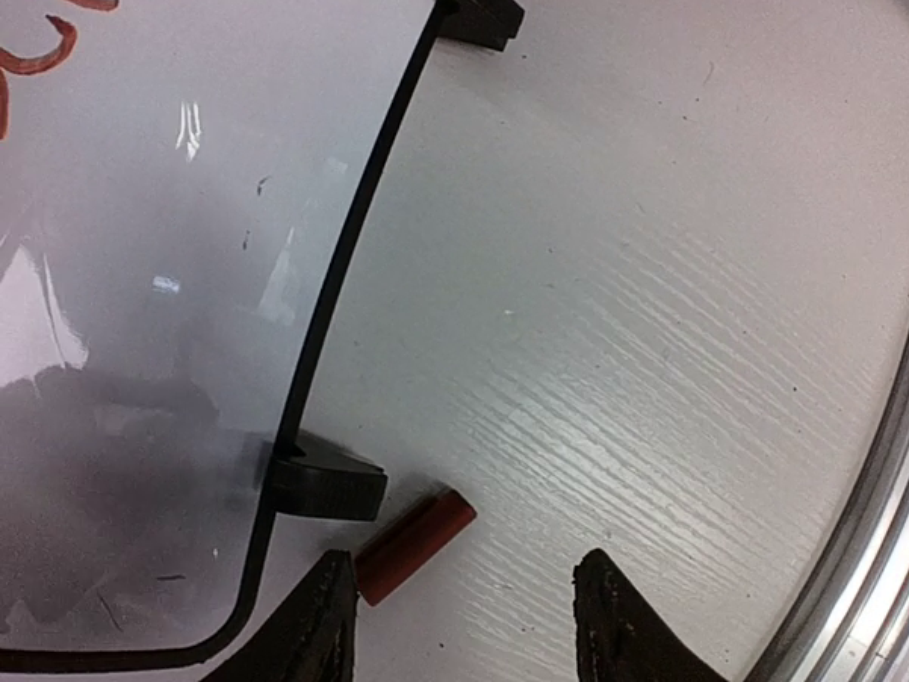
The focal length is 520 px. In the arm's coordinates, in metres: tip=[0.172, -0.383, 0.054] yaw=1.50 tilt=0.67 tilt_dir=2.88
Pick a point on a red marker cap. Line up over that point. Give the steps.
Red marker cap: at (412, 546)
Spot straight below the gripper: (448, 522)
Error right in the picture ≈ -0.010 m
Error up in the picture ≈ -0.008 m
Picture right, in the arm's axes = (cos(yaw), sin(yaw)) = (cos(1.50), sin(1.50)) = (0.071, 0.997)
Picture up, in the arm's axes = (-sin(yaw), cos(yaw)) = (-0.997, 0.071)
Move = error right × picture right + error up × picture up = -0.010 × (0.071, 0.997) + (-0.008) × (-0.997, 0.071) = (0.007, -0.011) m
Goal = tip + move = (0.172, -0.383) + (0.007, -0.011) = (0.179, -0.394) m
Length of the move = √(0.007² + (-0.011)²) = 0.013 m
Lined up before the move (within 0.02 m)? 0.013 < 0.02, so yes
